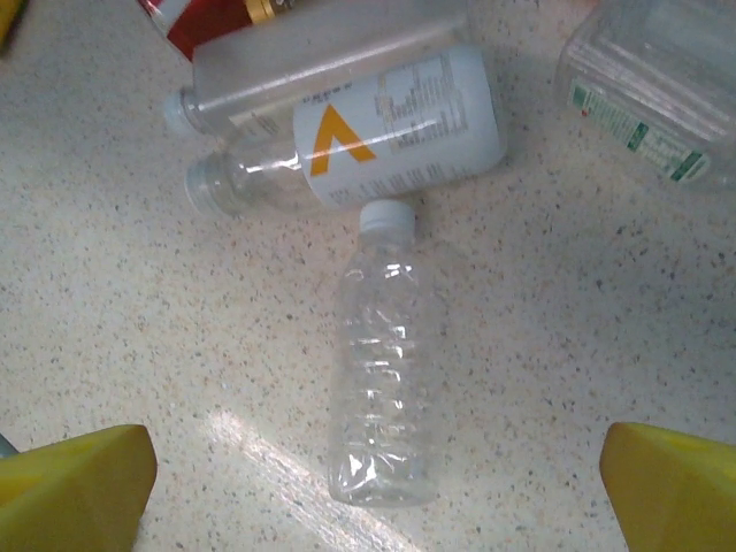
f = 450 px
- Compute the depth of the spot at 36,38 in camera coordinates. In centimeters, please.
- 41.7 cm
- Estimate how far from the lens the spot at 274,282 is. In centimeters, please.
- 29.5 cm
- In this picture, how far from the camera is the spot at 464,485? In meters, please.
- 0.239 m
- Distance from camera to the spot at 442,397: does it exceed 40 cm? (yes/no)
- no
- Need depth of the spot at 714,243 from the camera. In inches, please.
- 9.0 in
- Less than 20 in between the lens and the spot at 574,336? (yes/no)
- yes
